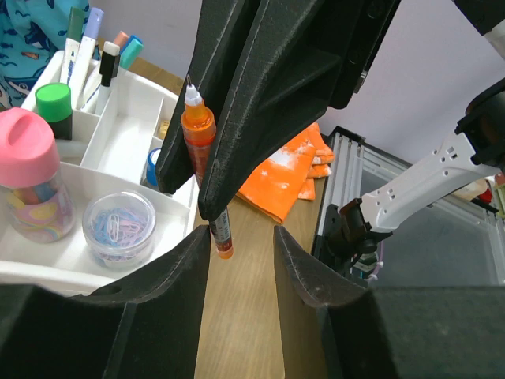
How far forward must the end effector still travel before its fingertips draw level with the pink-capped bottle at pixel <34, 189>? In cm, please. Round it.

~6cm

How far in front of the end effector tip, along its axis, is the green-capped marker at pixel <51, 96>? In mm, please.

~132mm

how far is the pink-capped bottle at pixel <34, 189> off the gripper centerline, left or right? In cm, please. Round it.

15cm left

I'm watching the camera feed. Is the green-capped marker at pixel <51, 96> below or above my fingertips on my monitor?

above

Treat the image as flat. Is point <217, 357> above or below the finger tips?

below

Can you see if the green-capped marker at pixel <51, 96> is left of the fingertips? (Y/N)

Y

